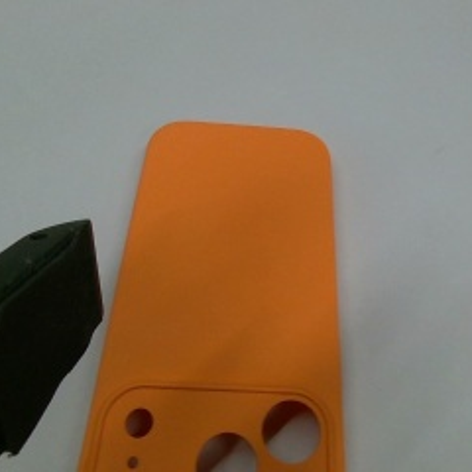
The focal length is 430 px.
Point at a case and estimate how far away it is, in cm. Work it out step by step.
Position in the image: (231, 286)
Edges: (117, 296), (337, 296)
Size in the image = 337 − 117 = 220 px
True size ≈ 7.4 cm
Depth = focal length × true size / size in the image = 430 × 7.4 / 220 = 14.5 cm
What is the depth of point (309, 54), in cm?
22.5
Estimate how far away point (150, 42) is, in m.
0.22
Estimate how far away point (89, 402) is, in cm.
13.7
